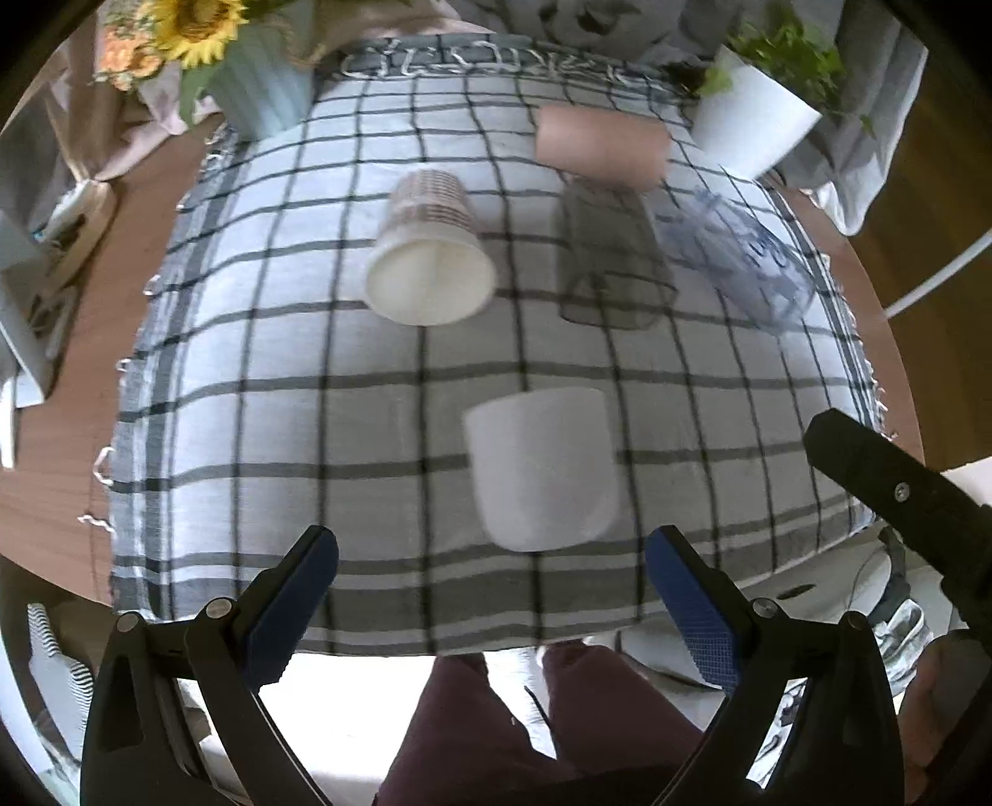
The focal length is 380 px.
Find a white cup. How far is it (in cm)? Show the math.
Pixel: (543, 469)
Opposite edges: (530, 391), (558, 549)
Size in the image = √((558 - 530)² + (549 - 391)²) = 160 px
True size ≈ 6.9 cm
Depth = focal length × true size / size in the image = 380 × 6.9 / 160 = 16.4 cm
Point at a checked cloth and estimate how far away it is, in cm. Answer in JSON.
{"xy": [279, 385], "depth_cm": 20.8}
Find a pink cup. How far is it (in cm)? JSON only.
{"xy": [602, 146], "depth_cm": 23.6}
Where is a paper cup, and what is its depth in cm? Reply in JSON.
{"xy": [431, 252], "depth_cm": 17.6}
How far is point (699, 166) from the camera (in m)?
0.32
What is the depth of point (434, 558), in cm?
19.2
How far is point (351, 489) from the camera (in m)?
0.20
